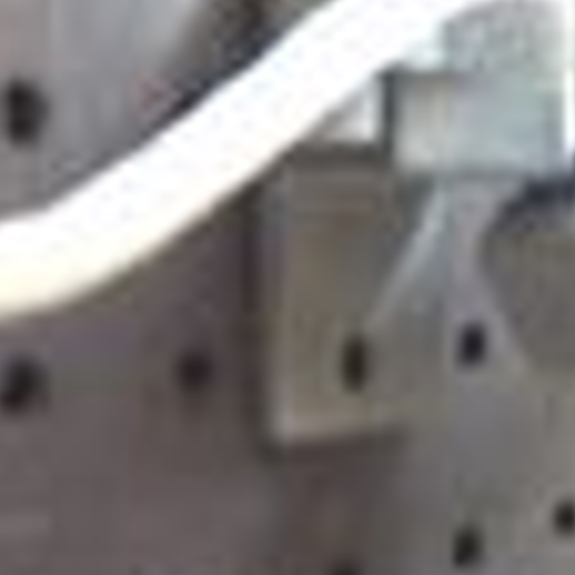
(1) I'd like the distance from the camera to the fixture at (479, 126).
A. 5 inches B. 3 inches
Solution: A
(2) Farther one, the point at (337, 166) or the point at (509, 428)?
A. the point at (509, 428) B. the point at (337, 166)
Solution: A
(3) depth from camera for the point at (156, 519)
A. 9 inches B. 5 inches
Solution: B
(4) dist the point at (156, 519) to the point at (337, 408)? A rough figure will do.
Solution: 1 inch
